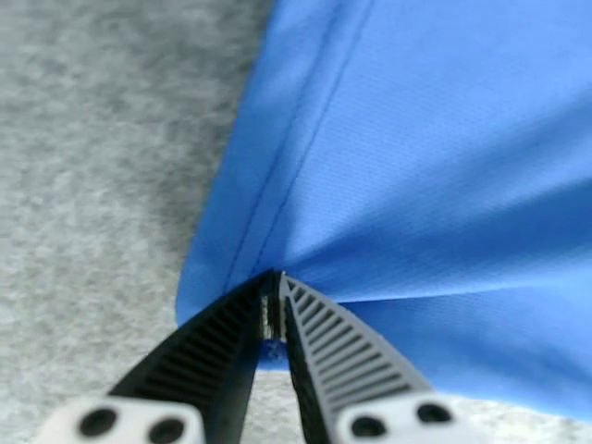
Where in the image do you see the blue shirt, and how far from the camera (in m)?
[416,166], 0.125 m

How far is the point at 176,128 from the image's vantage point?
124 mm

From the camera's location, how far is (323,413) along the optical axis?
0.078 meters

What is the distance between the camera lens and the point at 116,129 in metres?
0.124

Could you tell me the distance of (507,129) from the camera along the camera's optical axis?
12.1cm

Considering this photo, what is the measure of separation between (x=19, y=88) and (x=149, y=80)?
0.036 meters

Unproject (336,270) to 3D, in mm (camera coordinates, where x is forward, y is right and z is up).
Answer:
(135, 15, -17)

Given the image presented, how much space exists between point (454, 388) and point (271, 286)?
3.13 inches

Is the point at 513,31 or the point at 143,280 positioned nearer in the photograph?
the point at 513,31

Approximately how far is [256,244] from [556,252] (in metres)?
0.091

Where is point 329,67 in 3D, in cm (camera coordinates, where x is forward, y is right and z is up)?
(11.2, 1.1, 4.0)

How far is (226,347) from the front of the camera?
9.8cm

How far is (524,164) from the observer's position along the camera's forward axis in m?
0.125

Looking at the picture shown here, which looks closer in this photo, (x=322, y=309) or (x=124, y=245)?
(x=322, y=309)

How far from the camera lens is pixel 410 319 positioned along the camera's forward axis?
0.145 metres

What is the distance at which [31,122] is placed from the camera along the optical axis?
0.123 metres
